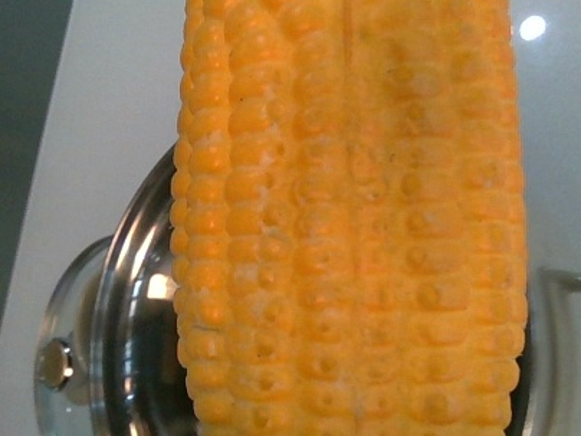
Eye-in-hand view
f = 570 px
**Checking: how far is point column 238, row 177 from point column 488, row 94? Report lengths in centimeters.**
3.1 cm.

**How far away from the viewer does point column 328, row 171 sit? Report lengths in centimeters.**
6.6 cm.

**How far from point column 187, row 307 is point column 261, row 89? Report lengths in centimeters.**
2.8 cm.

